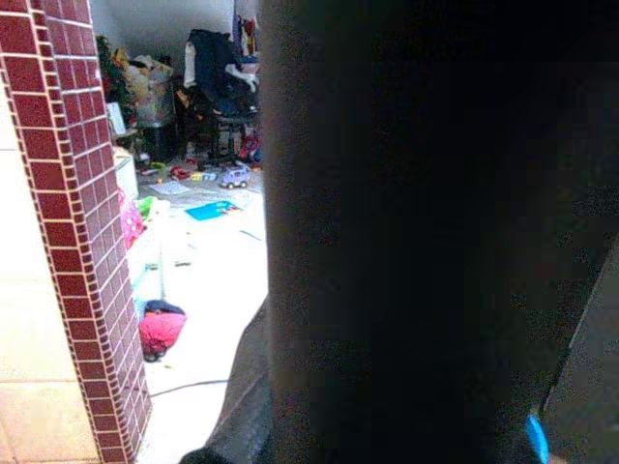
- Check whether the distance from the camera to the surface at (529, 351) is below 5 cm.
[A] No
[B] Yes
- [A]
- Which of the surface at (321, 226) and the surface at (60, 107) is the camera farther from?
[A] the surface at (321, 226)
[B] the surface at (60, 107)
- [B]
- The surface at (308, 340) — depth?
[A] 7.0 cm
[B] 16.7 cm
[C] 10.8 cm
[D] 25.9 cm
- [A]
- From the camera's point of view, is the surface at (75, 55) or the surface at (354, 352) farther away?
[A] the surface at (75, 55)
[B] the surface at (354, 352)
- [A]
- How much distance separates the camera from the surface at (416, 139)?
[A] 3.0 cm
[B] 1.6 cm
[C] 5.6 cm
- [C]
